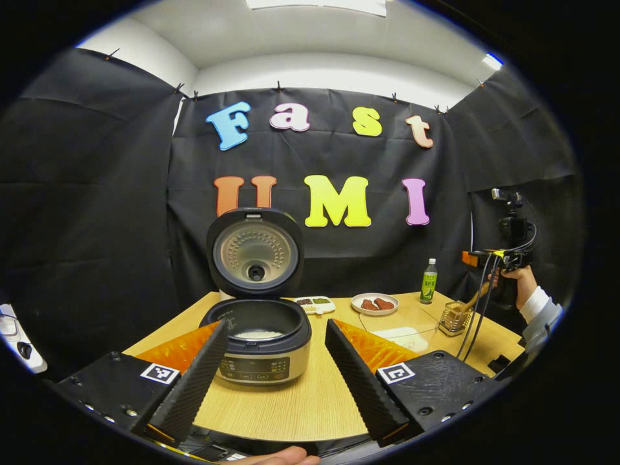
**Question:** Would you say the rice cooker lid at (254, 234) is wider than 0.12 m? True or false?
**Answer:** true

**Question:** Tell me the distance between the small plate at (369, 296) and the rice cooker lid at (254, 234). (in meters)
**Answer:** 0.647

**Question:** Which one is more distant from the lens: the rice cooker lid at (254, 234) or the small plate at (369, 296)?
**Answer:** small plate

